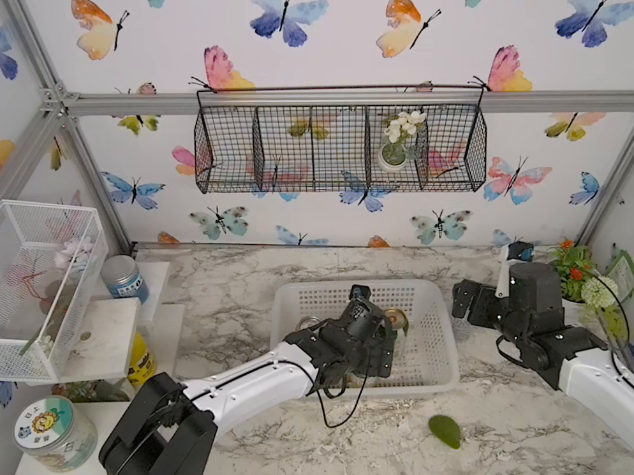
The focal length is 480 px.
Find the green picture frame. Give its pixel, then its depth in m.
(624, 270), 1.104 m
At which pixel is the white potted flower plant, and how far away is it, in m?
(582, 288), 0.962 m
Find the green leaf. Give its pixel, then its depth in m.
(448, 431), 0.911 m
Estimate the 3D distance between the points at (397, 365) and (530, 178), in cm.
53.5
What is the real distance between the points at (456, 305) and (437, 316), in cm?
18.9
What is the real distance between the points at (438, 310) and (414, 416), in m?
0.22
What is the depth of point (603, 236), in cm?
121.5
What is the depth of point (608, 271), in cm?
116.2
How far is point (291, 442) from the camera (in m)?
0.91
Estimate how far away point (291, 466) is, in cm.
88.0
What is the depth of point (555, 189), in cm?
113.2
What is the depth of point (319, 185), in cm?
98.0
